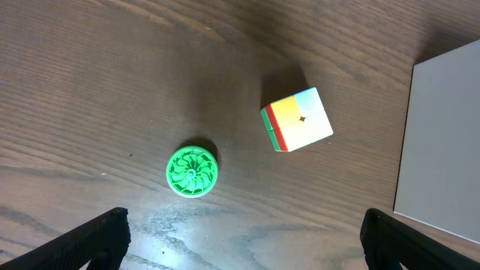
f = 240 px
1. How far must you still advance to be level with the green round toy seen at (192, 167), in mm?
132 mm
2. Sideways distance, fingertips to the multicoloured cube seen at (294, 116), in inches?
2.0 in to the right
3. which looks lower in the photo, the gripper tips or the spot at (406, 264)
the spot at (406, 264)
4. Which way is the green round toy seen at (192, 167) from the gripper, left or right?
left
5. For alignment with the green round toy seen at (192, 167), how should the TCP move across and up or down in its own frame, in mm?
48 mm to the left, 62 mm down
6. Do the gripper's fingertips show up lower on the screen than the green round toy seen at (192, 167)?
yes
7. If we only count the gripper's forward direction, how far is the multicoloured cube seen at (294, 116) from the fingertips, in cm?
14.5 cm
